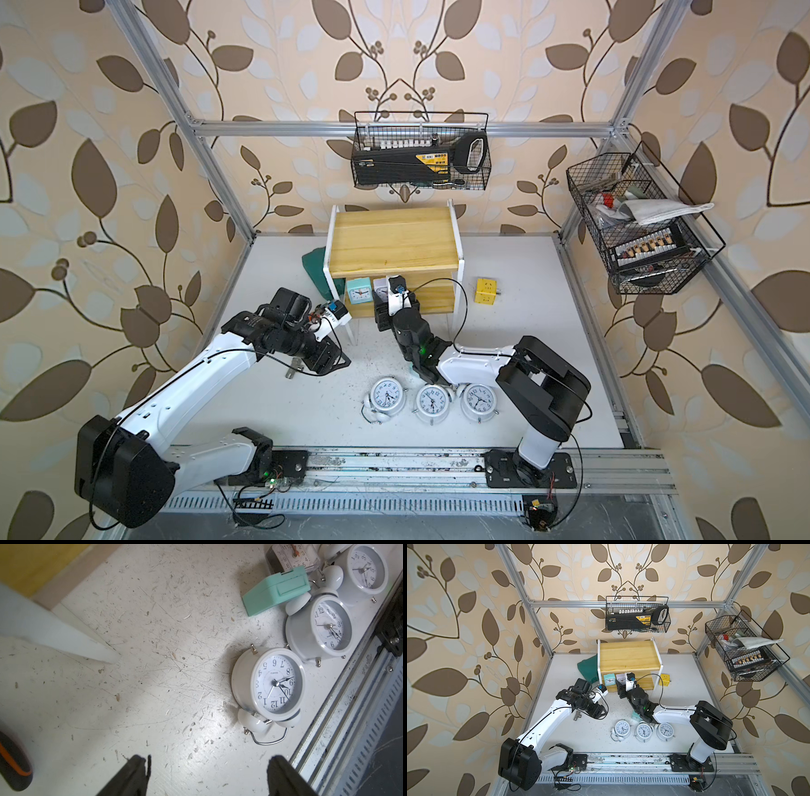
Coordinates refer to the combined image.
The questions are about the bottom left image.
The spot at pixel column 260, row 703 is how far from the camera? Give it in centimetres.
20.3 cm.
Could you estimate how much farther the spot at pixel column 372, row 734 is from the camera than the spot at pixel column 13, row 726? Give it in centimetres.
12.1 cm.
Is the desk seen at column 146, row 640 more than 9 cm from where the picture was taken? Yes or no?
Yes.
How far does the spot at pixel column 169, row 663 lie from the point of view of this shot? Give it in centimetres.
22.1 cm.
